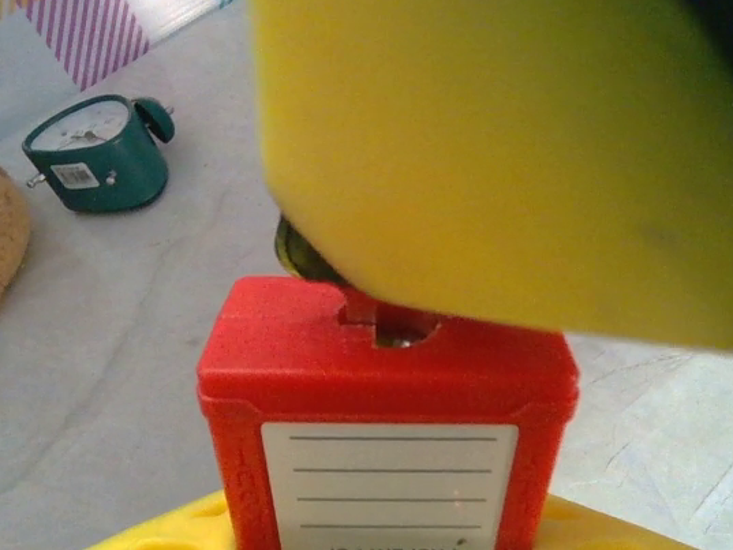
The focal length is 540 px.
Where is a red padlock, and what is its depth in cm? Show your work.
Position in the image: (385, 437)
Opposite edges: (211, 431), (542, 503)
Span in pixels = sqrt((542 - 211)^2 + (503 - 431)^2) = 339 px
True span ≈ 3.7 cm
Distance from the camera = focal length * true span / span in pixels = 540 * 3.7 / 339 = 5.9 cm
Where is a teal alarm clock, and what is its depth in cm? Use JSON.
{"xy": [94, 152], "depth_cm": 36.5}
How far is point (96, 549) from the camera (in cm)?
7.0
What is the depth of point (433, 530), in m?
0.063
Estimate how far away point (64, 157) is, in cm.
36.9
